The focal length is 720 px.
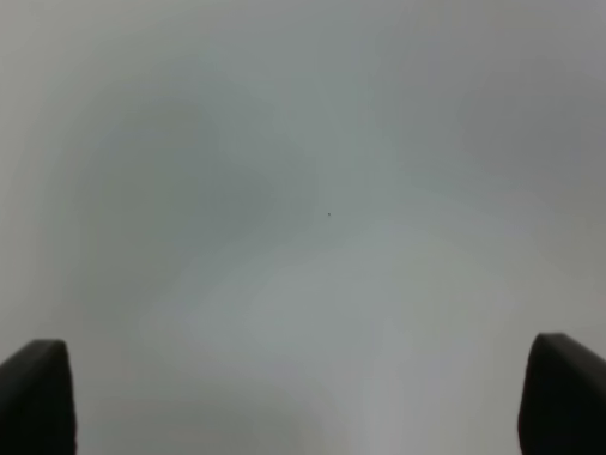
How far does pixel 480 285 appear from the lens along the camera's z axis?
0.42 m

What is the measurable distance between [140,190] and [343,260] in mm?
133

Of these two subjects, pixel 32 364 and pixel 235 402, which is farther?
pixel 235 402

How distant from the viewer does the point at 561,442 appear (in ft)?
0.36

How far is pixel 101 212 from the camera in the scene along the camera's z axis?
440 mm

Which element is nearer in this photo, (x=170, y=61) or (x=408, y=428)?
(x=408, y=428)

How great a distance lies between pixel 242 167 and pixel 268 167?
17 mm

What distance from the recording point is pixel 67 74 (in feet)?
1.63

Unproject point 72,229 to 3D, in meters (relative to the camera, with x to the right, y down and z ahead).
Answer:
(-0.139, 0.001, 0.434)

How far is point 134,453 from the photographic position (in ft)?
1.19

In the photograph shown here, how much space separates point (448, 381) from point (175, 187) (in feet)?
0.65

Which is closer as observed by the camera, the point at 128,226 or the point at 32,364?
the point at 32,364

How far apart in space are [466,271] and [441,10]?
213 mm

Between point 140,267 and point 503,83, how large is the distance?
0.890ft

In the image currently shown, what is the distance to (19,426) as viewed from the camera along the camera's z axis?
0.330ft

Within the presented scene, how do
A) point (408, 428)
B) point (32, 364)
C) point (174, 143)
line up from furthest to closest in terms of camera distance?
point (174, 143)
point (408, 428)
point (32, 364)

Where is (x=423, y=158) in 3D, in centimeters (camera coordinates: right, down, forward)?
(7.7, -4.4, 46.5)

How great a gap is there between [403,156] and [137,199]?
170mm

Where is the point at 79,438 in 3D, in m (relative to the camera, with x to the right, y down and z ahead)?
(-0.113, 0.106, 0.368)

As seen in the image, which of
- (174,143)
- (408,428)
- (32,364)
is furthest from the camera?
(174,143)

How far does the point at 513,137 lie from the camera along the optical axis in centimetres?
47.5

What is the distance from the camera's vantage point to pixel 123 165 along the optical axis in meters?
0.46

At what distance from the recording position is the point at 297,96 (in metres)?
0.49
